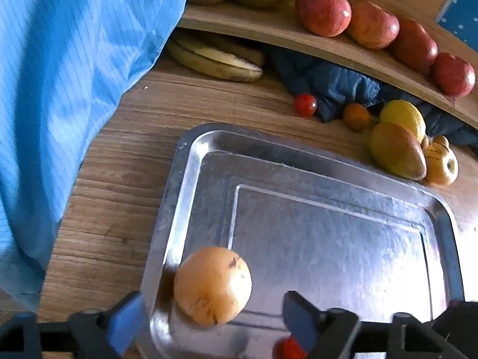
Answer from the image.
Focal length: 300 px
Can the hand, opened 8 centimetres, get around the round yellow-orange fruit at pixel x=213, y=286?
Yep
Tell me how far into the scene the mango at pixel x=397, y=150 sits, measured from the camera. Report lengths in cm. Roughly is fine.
That's 27 centimetres.
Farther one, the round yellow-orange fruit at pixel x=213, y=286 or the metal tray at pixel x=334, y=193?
Looks like the metal tray.
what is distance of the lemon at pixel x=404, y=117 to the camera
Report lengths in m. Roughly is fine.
Close to 0.29 metres.
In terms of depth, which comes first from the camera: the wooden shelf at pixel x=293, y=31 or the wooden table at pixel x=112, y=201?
The wooden table is nearer the lens.
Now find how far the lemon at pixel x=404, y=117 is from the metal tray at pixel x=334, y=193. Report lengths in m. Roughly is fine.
roughly 0.14 metres
